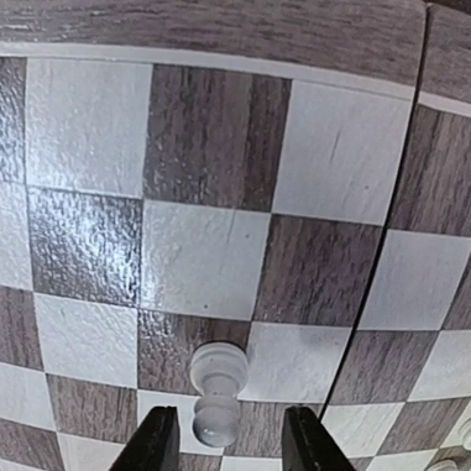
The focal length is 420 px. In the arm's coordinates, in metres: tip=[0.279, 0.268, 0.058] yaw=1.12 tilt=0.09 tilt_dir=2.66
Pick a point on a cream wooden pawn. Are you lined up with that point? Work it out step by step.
Cream wooden pawn: at (218, 391)
Going straight down, the gripper lands at: (230, 429)
Gap right in the image ≈ -0.003 m
Gap up in the image ≈ 0.007 m
Image right, in the arm's axes = (cos(yaw), sin(yaw)) = (cos(1.12), sin(1.12)) = (0.436, 0.900)
Image up, in the arm's axes = (-sin(yaw), cos(yaw)) = (-0.900, 0.436)
Move = gap right · image right + gap up · image up = -0.003 · (0.436, 0.900) + 0.007 · (-0.900, 0.436) = (-0.008, 0.000) m
New position = tip + move = (0.279, 0.268) + (-0.008, 0.000) = (0.271, 0.268) m
Distance to move = √((-0.008)² + 0.000²) = 0.008 m
Lined up (within 0.02 m)? 0.008 < 0.02, so yes
